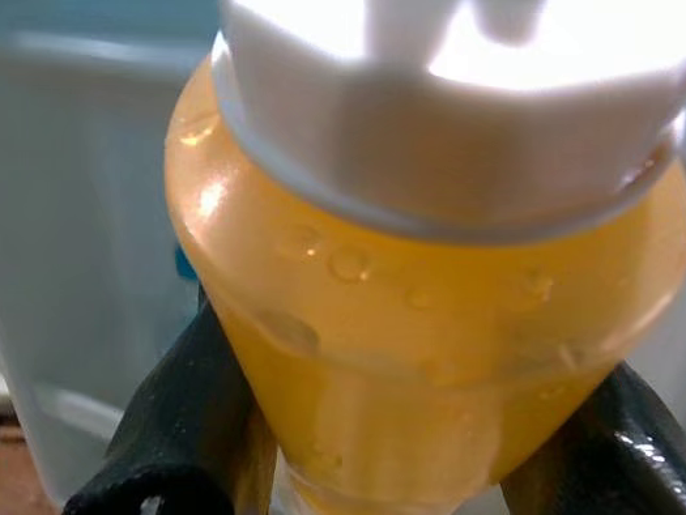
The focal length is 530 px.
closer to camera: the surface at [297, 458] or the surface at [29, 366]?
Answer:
The surface at [297, 458].
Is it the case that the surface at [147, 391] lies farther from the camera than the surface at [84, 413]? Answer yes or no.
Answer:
No.
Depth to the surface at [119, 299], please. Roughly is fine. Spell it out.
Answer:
Thirty-five centimetres.
